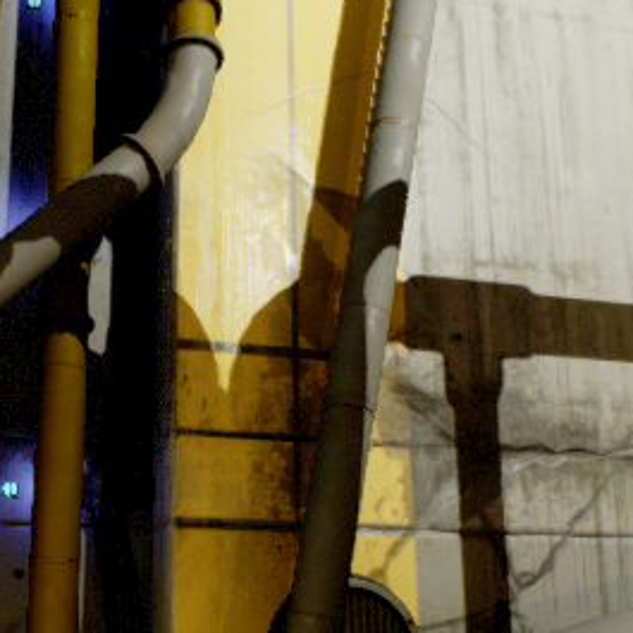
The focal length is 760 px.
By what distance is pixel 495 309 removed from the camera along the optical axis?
4814 millimetres

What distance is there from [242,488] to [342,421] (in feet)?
2.09

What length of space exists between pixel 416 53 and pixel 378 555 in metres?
2.61

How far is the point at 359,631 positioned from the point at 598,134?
350cm

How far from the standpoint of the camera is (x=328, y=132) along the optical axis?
478cm

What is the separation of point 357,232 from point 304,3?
171cm

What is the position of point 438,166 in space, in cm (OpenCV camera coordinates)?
(65, -83, 500)

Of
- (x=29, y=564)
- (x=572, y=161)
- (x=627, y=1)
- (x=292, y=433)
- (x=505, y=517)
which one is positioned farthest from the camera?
(x=627, y=1)

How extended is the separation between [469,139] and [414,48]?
848 millimetres

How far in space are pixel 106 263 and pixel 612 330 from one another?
303 cm

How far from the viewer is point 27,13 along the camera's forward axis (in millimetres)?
4816

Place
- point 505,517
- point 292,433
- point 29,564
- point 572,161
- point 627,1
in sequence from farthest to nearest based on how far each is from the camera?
point 627,1 > point 572,161 > point 505,517 > point 292,433 > point 29,564

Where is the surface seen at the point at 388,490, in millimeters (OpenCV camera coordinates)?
(364, 950, 4155)

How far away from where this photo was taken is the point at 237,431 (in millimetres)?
3940

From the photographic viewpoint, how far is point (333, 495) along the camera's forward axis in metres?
3.53

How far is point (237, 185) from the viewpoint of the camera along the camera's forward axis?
4435 mm

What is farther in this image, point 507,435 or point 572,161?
point 572,161

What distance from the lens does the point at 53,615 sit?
3286 mm

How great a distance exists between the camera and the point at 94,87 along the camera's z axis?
4.42 m

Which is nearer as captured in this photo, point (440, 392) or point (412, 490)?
point (412, 490)

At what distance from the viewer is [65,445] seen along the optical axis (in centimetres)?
360

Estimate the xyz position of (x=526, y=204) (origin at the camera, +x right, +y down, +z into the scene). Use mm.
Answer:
(1184, -604, 5155)

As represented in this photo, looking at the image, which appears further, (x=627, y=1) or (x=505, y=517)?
(x=627, y=1)
